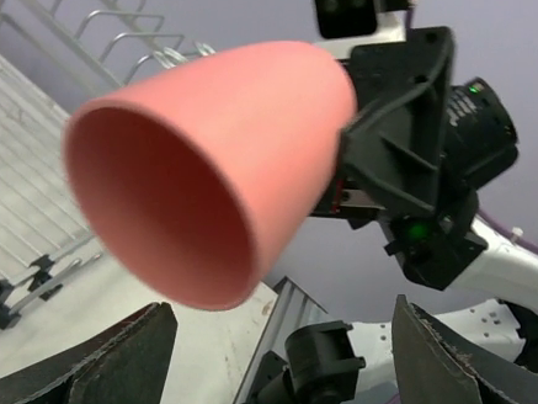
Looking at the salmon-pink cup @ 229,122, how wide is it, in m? Roughly 0.098 m.
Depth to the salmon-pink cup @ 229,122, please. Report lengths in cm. Roughly 14.3 cm.
